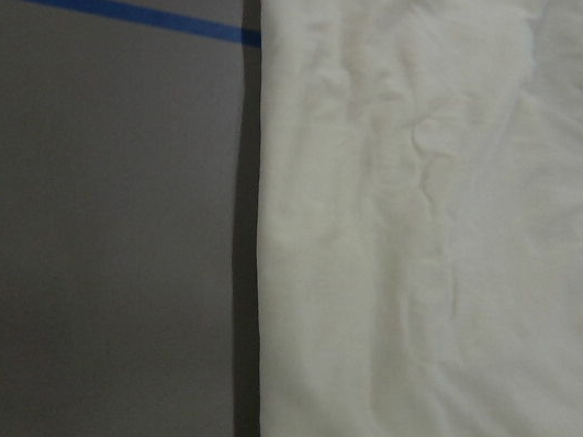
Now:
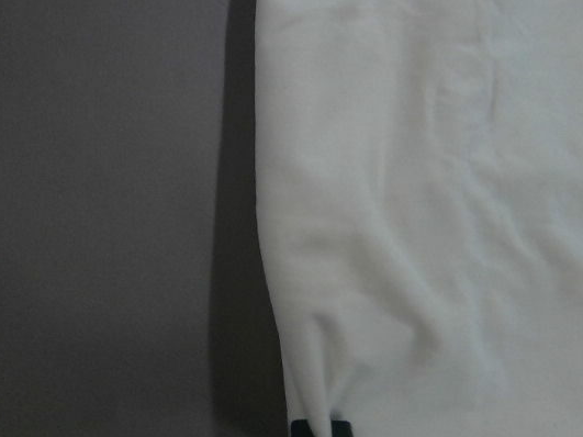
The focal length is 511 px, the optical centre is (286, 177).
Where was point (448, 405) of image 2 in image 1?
out of view
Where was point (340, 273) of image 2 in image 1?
out of view
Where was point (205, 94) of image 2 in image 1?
[220, 320]
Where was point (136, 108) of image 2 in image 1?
[164, 340]
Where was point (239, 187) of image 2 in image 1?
[251, 401]
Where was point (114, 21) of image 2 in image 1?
[144, 263]
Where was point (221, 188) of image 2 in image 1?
[236, 405]
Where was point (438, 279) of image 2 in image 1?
out of view
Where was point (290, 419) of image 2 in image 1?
out of view
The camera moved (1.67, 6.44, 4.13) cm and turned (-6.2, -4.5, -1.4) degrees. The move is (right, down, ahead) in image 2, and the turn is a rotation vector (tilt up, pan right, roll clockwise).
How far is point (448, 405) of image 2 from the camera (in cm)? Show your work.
Same point in image 1: out of view, so can't triangulate
Depth ≈ 16.9 cm
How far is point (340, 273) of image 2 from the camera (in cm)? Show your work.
Same point in image 1: out of view, so can't triangulate
Depth ≈ 15.9 cm
